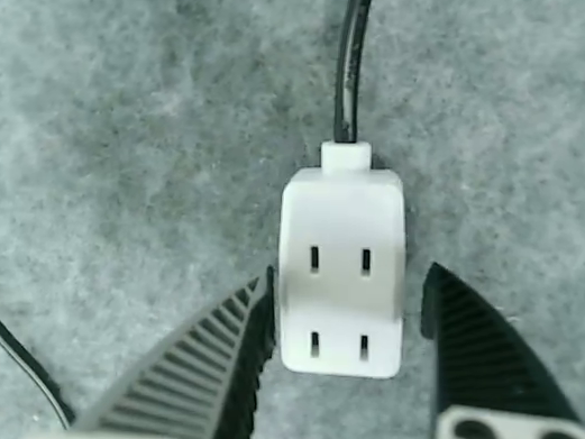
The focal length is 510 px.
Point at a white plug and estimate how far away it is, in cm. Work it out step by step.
Pixel: (343, 238)
Endpoints: (339, 374), (344, 144)
Size in pixels = √((344 − 339)² + (374 − 144)²) = 230 px
Actual size ≈ 5.4 cm
Depth = focal length × actual size ÷ size in pixels = 510 × 5.4 ÷ 230 = 12.0 cm
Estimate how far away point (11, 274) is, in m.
0.149
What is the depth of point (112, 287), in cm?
14.8
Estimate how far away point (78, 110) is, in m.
0.129
